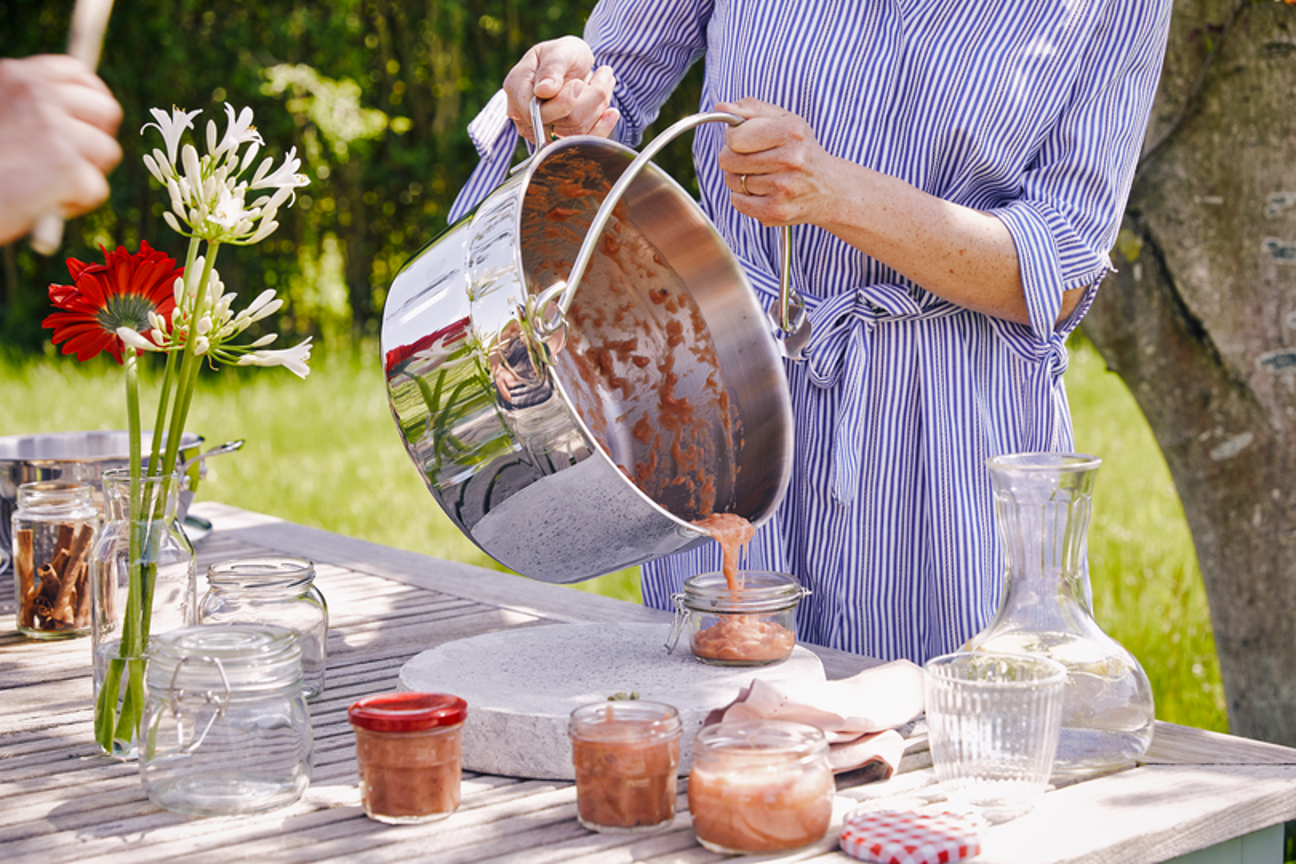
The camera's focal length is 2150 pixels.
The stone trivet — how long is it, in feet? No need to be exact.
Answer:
1 foot.
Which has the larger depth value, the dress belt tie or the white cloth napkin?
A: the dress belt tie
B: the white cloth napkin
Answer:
A
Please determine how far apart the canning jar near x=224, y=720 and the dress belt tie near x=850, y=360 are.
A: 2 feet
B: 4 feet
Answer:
A
